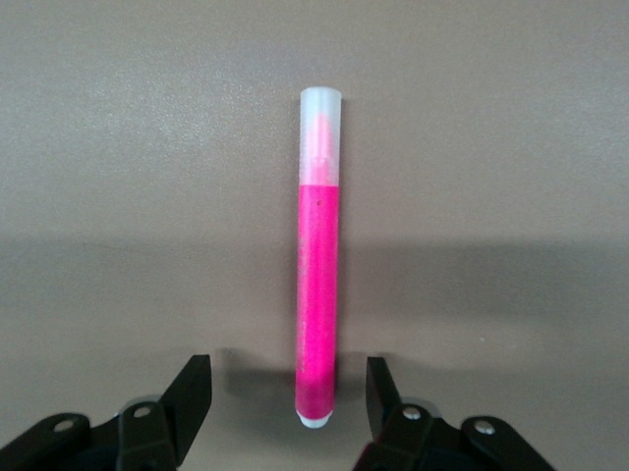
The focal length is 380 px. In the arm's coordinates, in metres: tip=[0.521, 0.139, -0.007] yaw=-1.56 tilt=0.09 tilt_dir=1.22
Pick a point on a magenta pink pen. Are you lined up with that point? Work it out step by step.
Magenta pink pen: at (317, 231)
Spot straight below the gripper: (291, 375)
Error right in the picture ≈ 0.014 m
Error up in the picture ≈ 0.064 m
Picture right, in the arm's axes = (cos(yaw), sin(yaw)) = (cos(-1.56), sin(-1.56)) = (0.011, -1.000)
Picture up, in the arm's axes = (-sin(yaw), cos(yaw)) = (1.000, 0.011)
Move = error right × picture right + error up × picture up = 0.014 × (0.011, -1.000) + 0.064 × (1.000, 0.011) = (0.064, -0.013) m
Goal = tip + move = (0.521, 0.139) + (0.064, -0.013) = (0.585, 0.126) m
Distance to move = √(0.064² + (-0.013)²) = 0.065 m
Lined up (within 0.02 m)? 0.065 ≥ 0.02, so no
